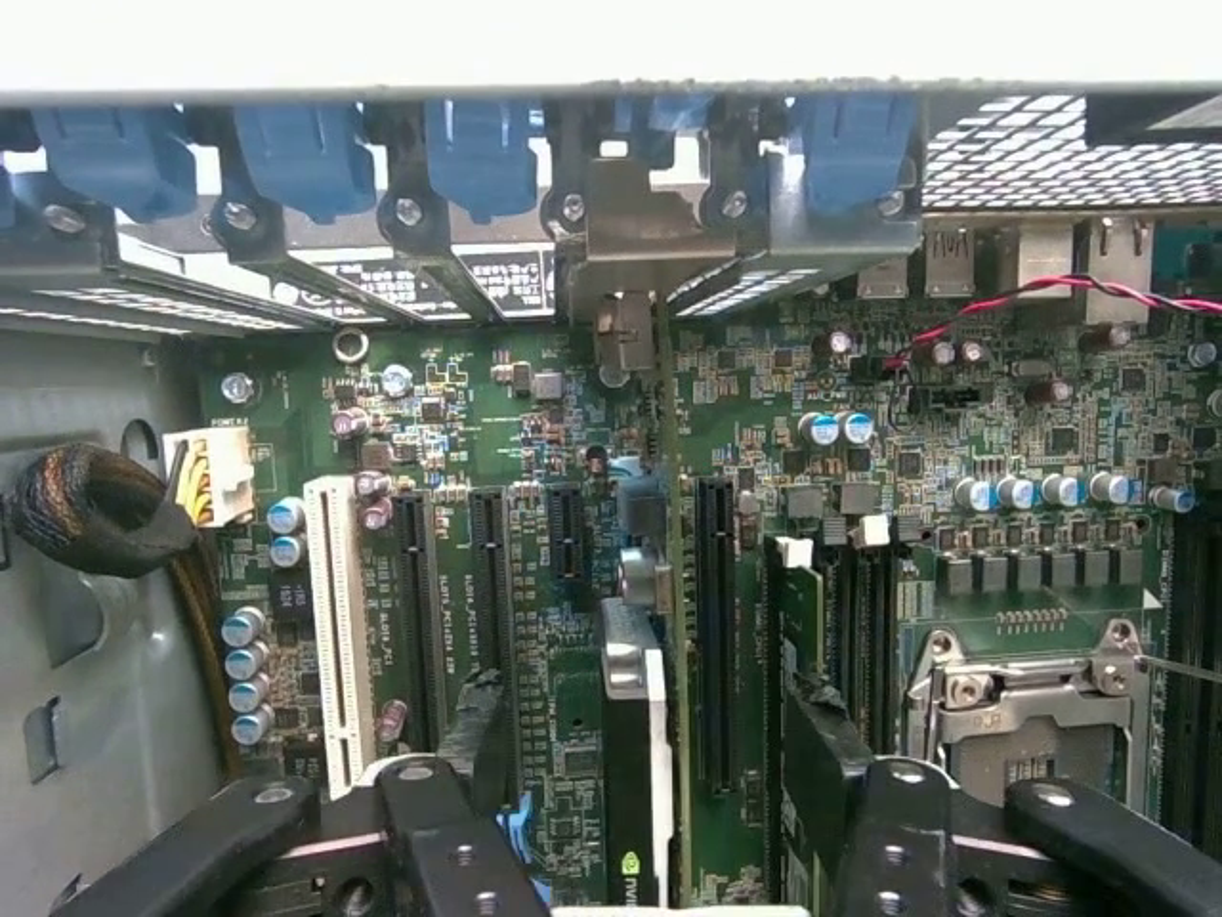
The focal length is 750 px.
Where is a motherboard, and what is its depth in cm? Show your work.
Location: (927, 526)
Opposite edges: (224, 634), (1170, 573)
Size in the image = √((1170 − 224)² + (634 − 573)²) = 948 px
Actual size ≈ 27.8 cm
Distance = focal length × actual size / size in the image = 750 × 27.8 / 948 = 22.0 cm
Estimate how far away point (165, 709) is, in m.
0.192
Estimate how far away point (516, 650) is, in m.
0.217
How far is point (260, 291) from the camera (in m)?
0.141
